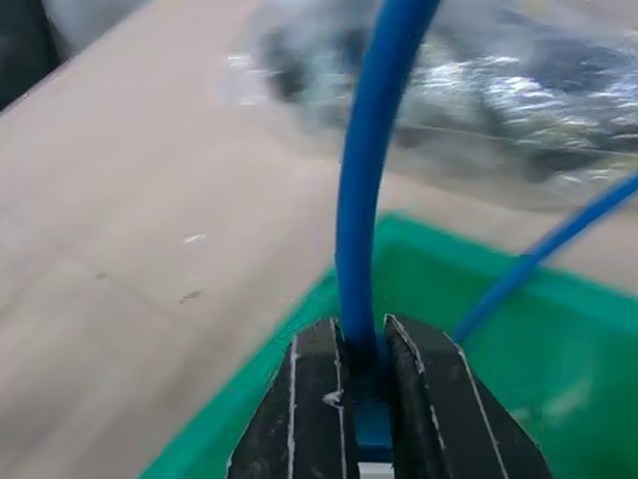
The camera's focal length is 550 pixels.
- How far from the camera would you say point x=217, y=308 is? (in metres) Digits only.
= 0.304
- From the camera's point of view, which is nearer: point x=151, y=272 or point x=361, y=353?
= point x=361, y=353
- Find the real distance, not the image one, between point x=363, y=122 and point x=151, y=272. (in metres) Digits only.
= 0.304
